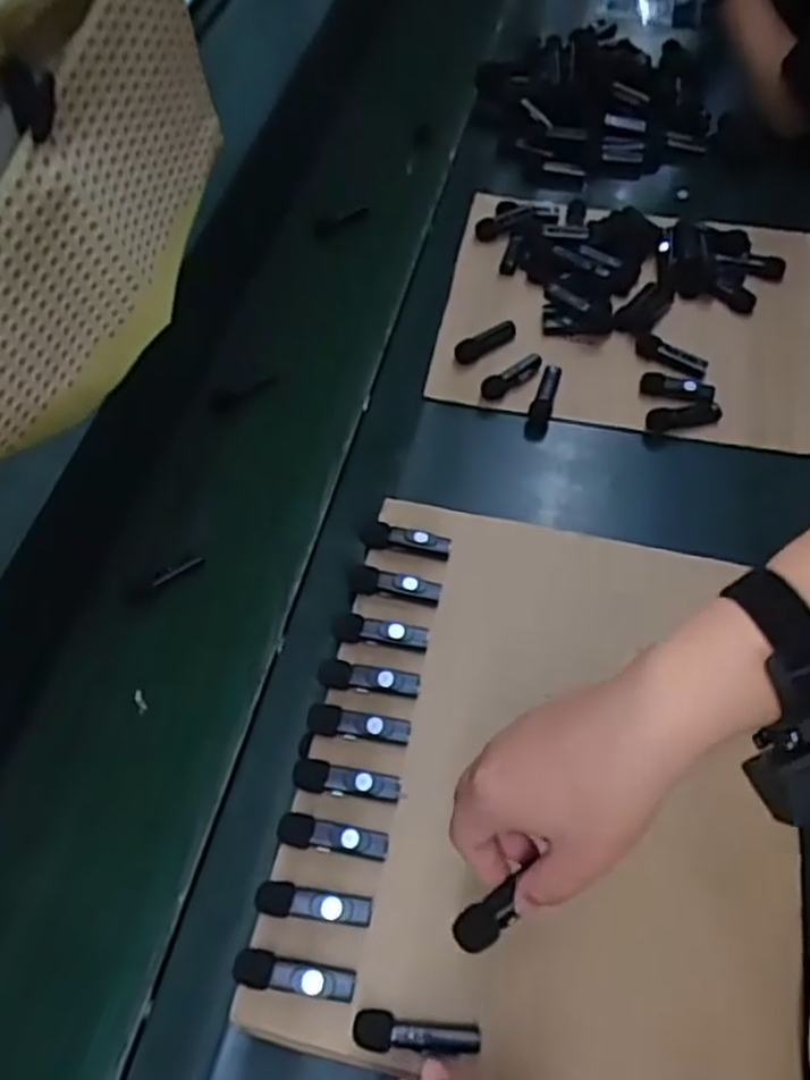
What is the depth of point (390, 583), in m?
0.58
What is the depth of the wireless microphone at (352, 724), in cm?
52.9
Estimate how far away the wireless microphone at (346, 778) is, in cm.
50.9
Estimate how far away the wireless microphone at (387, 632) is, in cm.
56.4
